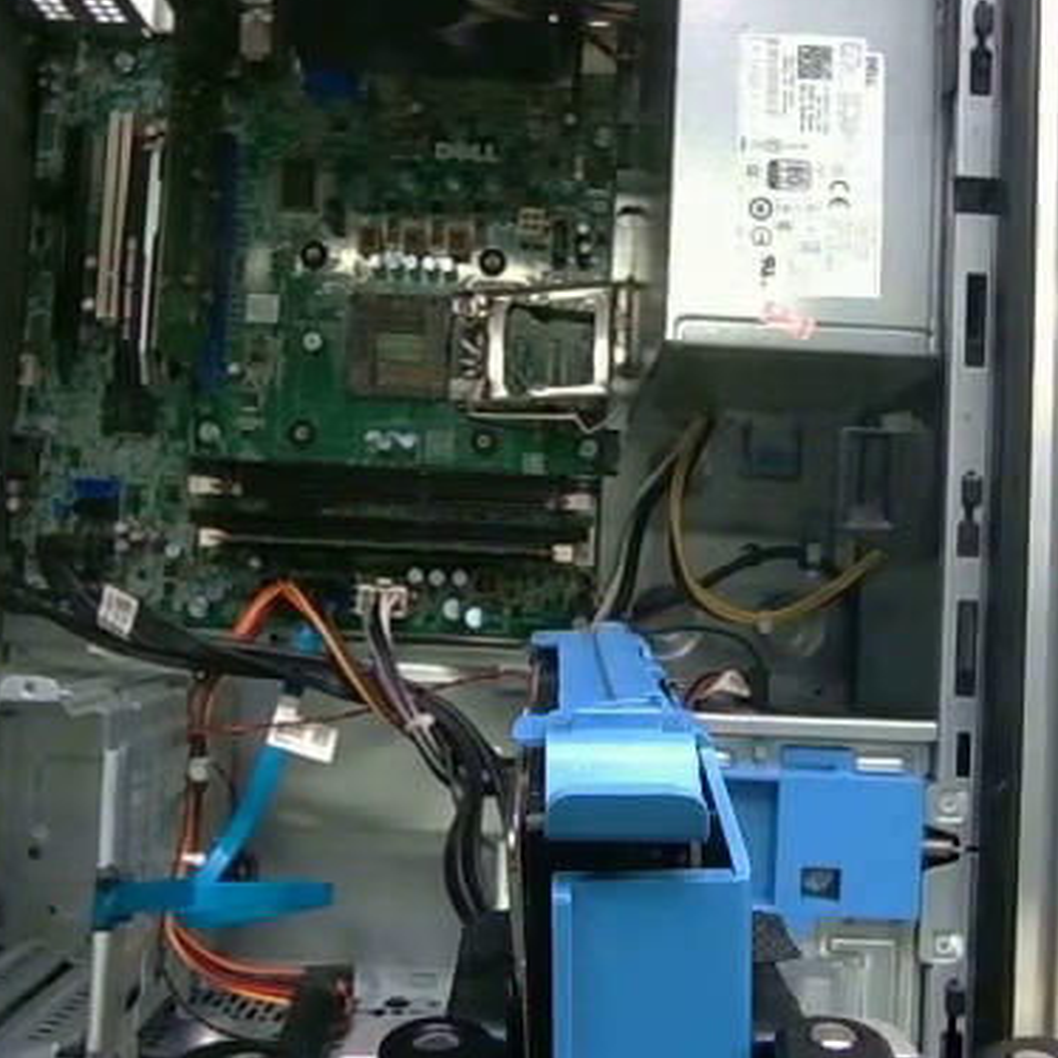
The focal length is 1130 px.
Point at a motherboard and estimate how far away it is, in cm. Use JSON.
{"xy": [326, 335], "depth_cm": 46.3}
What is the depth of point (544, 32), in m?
0.399
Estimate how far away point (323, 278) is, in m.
0.464
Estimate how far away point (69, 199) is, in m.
0.459
